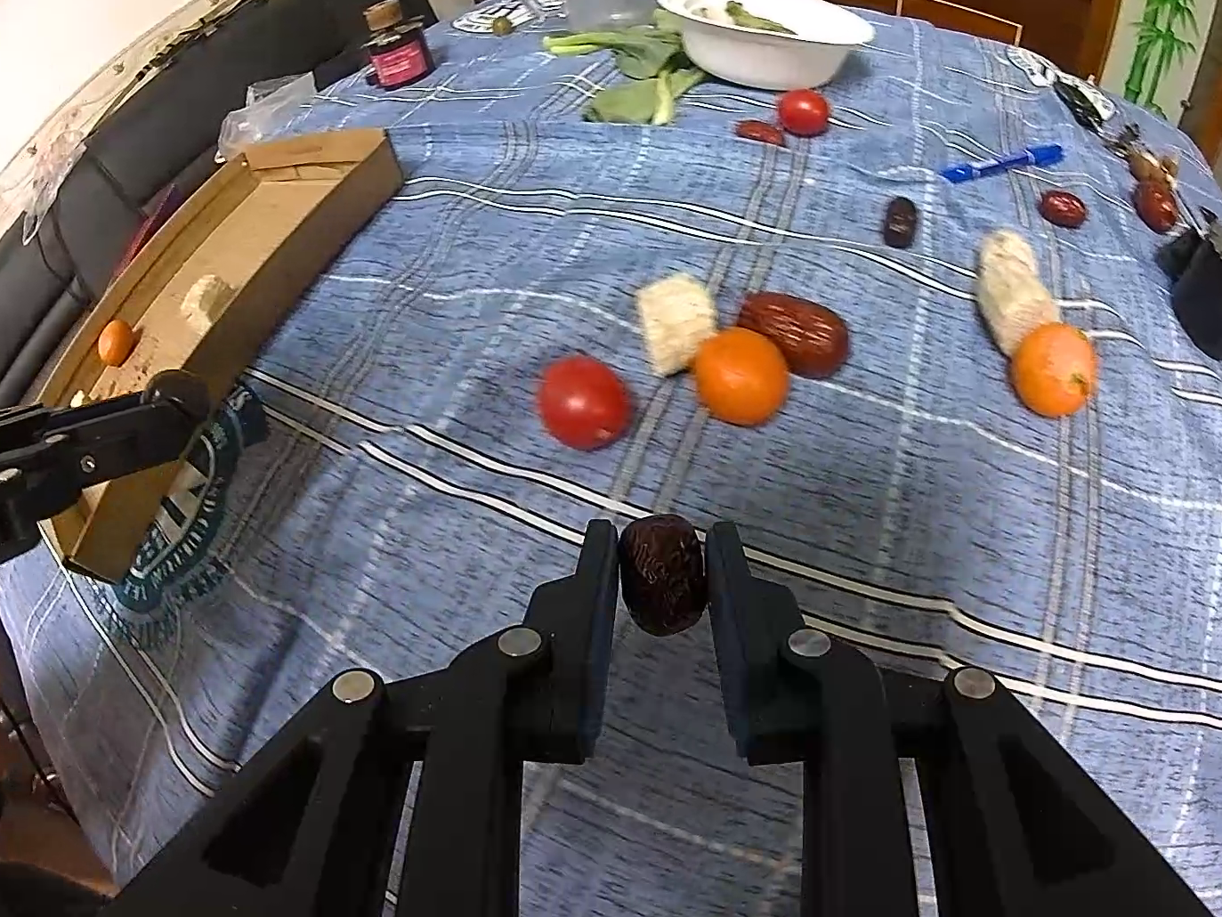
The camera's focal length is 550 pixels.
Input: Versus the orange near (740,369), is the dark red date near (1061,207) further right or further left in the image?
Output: right
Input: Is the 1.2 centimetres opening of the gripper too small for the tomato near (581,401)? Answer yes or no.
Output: Yes.
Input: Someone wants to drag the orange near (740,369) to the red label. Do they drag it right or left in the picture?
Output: left
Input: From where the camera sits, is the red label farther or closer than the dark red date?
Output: farther
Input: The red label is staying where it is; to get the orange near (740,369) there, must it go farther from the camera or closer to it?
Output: farther
